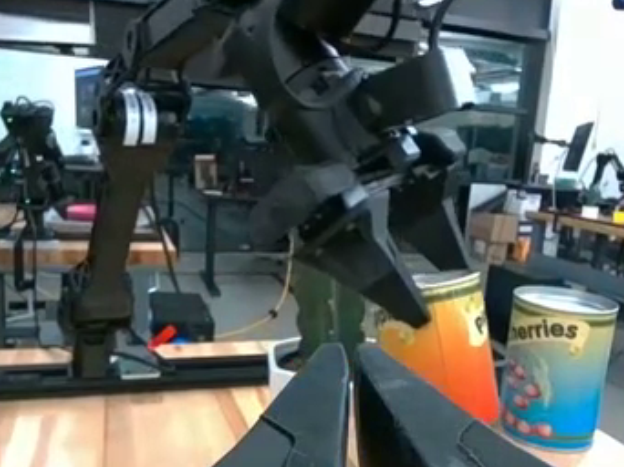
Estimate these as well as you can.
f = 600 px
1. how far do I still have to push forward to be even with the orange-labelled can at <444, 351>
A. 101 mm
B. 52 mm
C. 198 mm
C
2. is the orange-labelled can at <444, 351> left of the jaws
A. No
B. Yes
A
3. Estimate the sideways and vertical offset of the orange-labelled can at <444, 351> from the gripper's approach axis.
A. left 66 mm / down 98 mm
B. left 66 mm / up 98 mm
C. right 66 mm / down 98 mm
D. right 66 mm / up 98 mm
C
